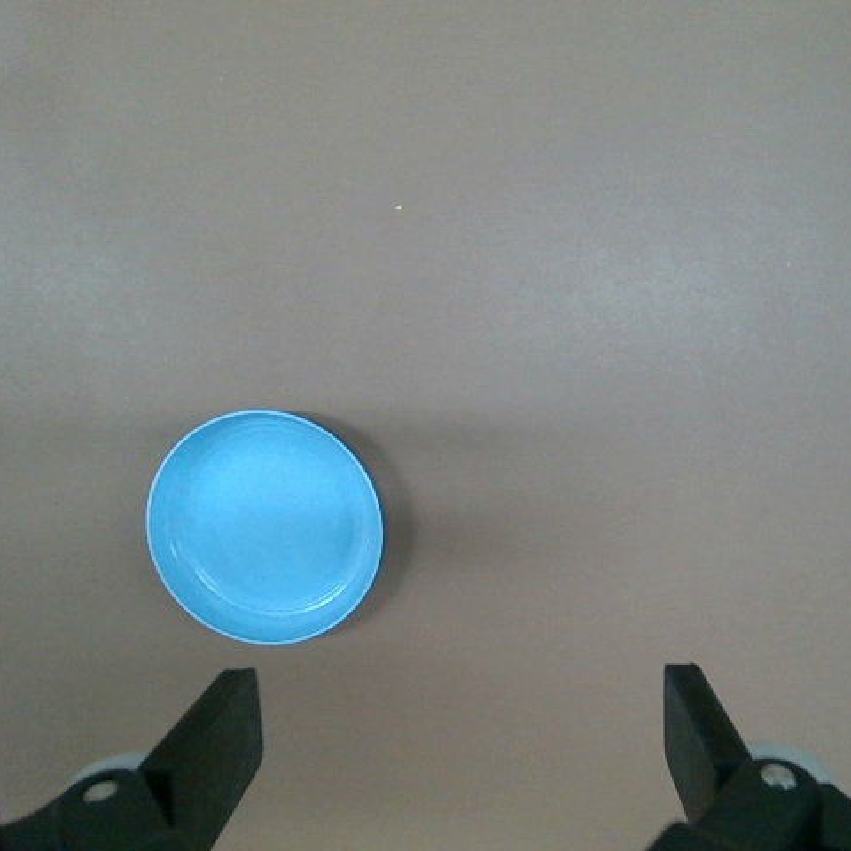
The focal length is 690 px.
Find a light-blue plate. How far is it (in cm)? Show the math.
Position in the image: (265, 513)
Edges: (148, 527), (382, 527)
Size in the image = 382 - 148 = 234 px
True size ~ 19.3 cm
Depth = focal length * true size / size in the image = 690 * 19.3 / 234 = 56.9 cm
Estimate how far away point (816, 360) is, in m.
0.548
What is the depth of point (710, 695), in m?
0.132
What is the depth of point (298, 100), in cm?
53.9
